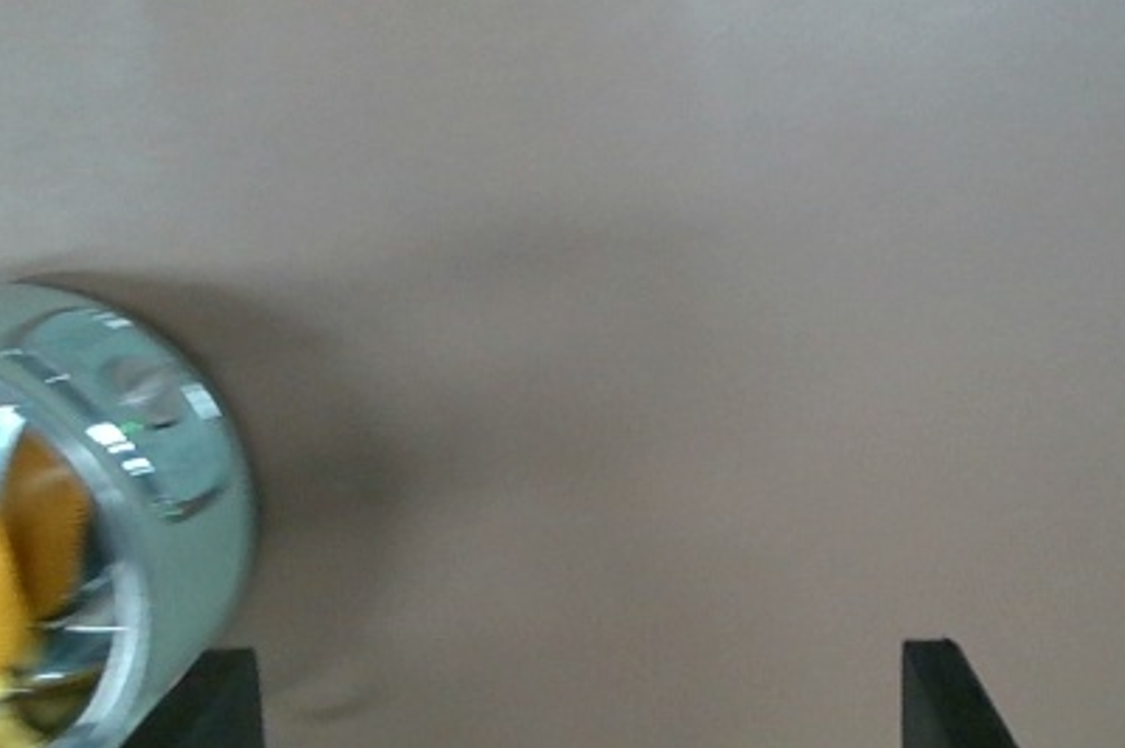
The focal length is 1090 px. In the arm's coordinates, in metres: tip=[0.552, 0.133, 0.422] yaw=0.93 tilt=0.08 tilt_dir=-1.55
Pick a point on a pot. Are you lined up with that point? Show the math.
Pot: at (178, 482)
Where the gripper would land: (680, 241)
Gap right in the image ≈ -0.237 m
Gap up in the image ≈ -0.102 m
Image right, in the arm's axes = (cos(yaw), sin(yaw)) = (cos(0.93), sin(0.93)) = (0.598, 0.802)
Image up, in the arm's axes = (-sin(yaw), cos(yaw)) = (-0.802, 0.598)
Move = gap right * image right + gap up * image up = -0.237 * (0.598, 0.802) + (-0.102) * (-0.802, 0.598) = (-0.060, -0.251) m
Target = tip + move = (0.552, 0.133) + (-0.060, -0.251) = (0.492, -0.118) m
Distance to move = sqrt((-0.060)^2 + (-0.251)^2) = 0.258 m
Lined up (within 0.02 m)? 0.258 >= 0.02, so no
